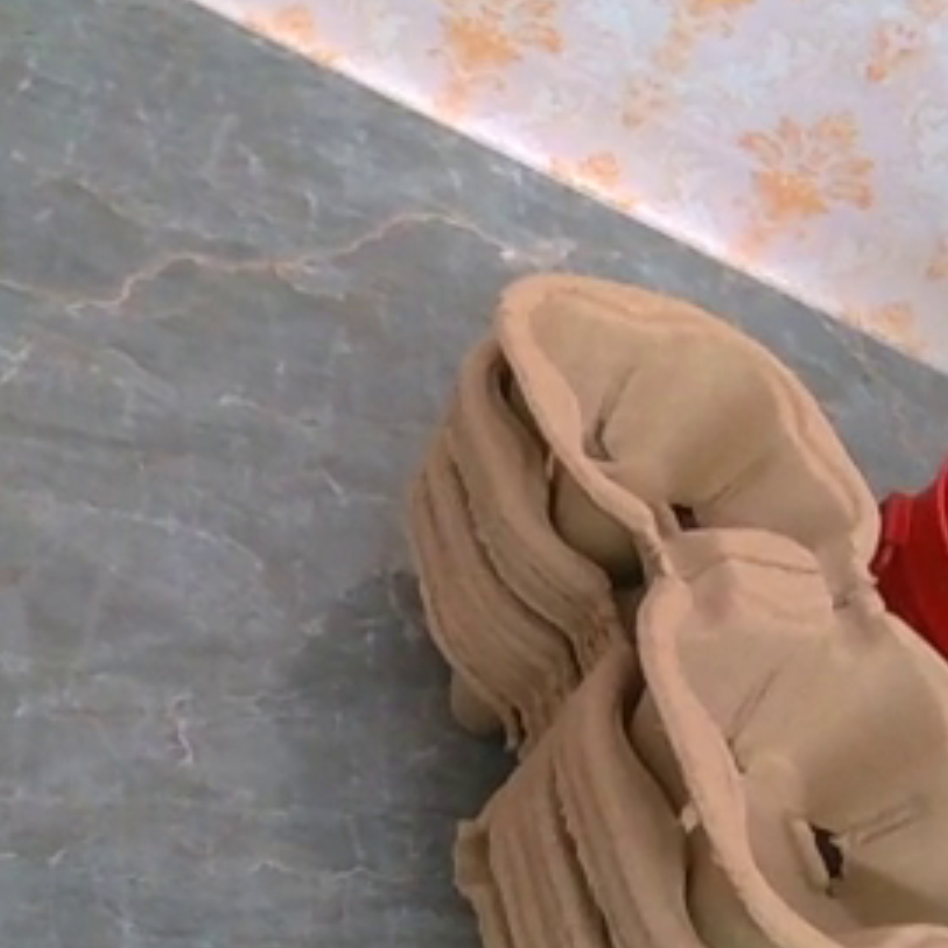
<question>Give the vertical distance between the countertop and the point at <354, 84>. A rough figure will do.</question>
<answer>0 centimeters</answer>
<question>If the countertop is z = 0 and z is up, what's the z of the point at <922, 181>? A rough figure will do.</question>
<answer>5 centimeters</answer>
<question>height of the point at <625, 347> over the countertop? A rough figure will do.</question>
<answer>10 centimeters</answer>
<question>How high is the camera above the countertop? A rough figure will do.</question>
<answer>36 centimeters</answer>
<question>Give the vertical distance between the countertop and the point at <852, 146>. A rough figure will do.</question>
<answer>5 centimeters</answer>
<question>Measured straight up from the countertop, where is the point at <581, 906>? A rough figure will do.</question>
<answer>9 centimeters</answer>
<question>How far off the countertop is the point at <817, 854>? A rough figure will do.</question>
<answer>9 centimeters</answer>
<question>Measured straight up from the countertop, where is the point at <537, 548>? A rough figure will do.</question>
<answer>10 centimeters</answer>
